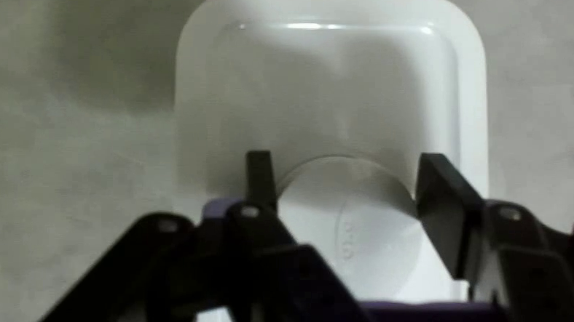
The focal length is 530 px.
- Give the depth of point column 359, row 216 relative to the camera. In centimetres, please.
- Approximately 17.3 centimetres.
- How far does the camera sit from point column 68, row 27? In centimetres, please.
- Approximately 40.5 centimetres.
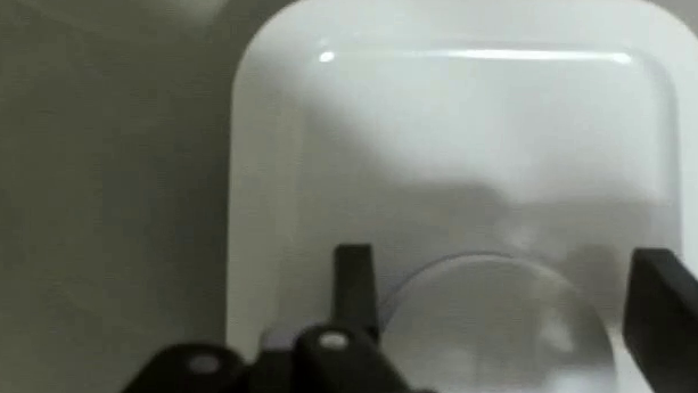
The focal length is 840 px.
- Give the depth of point column 146, row 97 relative to the camera. In centimetres, please.
- Approximately 20.3 centimetres.
- How far does the camera sit from point column 302, row 127? In centimetres, please.
- Approximately 18.6 centimetres.
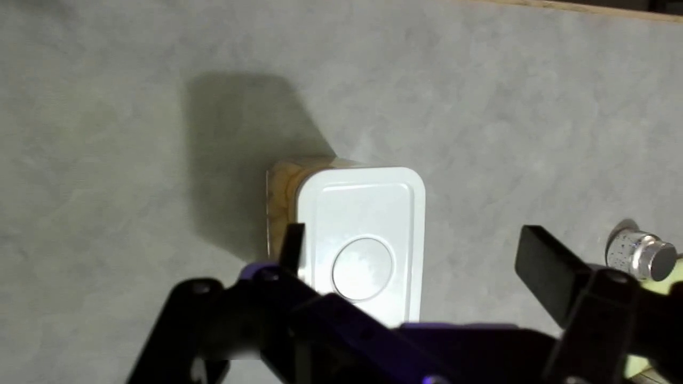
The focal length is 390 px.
- Give the depth of point column 657, row 135 relative to the camera. In centimetres, please.
- Approximately 64.3 centimetres.
- How far does the camera sit from point column 71, row 322? In centimetres, please.
- Approximately 38.6 centimetres.
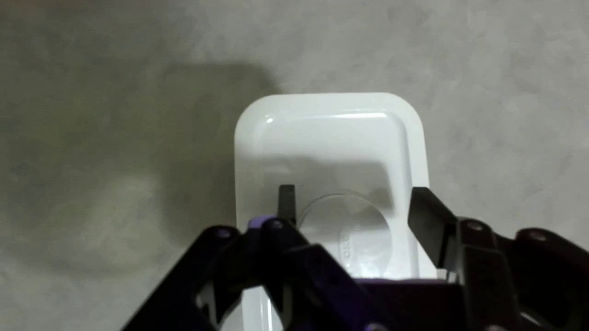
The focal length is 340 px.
- Give the depth of point column 95, row 102 relative to the camera. In centimetres, please.
- Approximately 31.8 centimetres.
- How far does the camera sit from point column 46, row 102? In centimetres, please.
- Approximately 31.2 centimetres.
